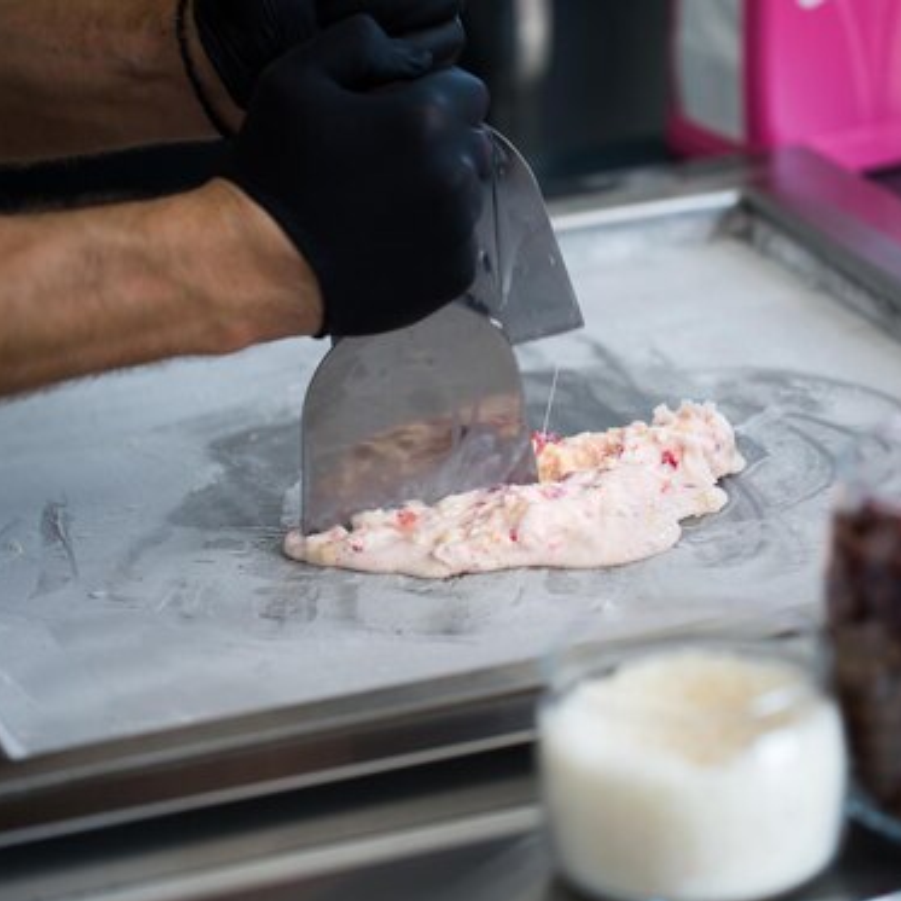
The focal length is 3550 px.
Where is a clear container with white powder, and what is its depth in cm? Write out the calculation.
Location: (692, 769)
Opposite edges: (539, 771), (846, 769)
Size in the image = sqrt((846 - 539)**2 + (771 - 769)**2) = 307 px
True size ~ 10.5 cm
Distance = focal length * true size / size in the image = 3550 * 10.5 / 307 = 121.4 cm
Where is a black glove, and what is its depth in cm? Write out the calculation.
Location: (368, 172)
Opposite edges: (327, 30), (414, 320)
Size in the image = sqrt((414 - 327)**2 + (320 - 30)**2) = 303 px
True size ~ 12.3 cm
Distance = focal length * true size / size in the image = 3550 * 12.3 / 303 = 144.1 cm
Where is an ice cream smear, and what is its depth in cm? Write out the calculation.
Location: (559, 508)
Opposite edges: (293, 556), (742, 460)
Size in the image = sqrt((742 - 293)**2 + (556 - 460)**2) = 459 px
True size ~ 19.8 cm
Distance = focal length * true size / size in the image = 3550 * 19.8 / 459 = 153.1 cm
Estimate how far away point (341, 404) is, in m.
1.555
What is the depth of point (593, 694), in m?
1.230
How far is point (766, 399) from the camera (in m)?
1.656
